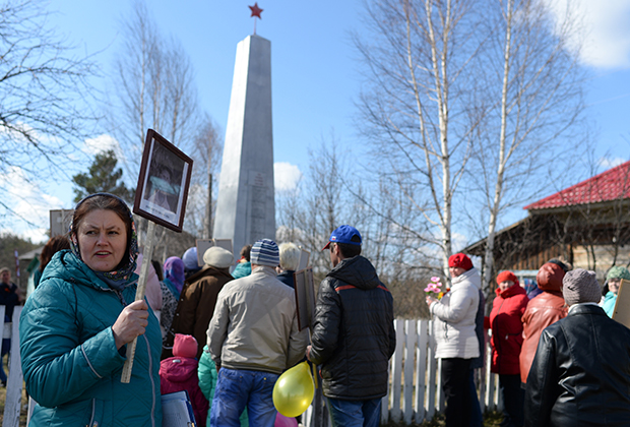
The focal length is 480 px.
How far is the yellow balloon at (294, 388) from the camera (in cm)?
304.9
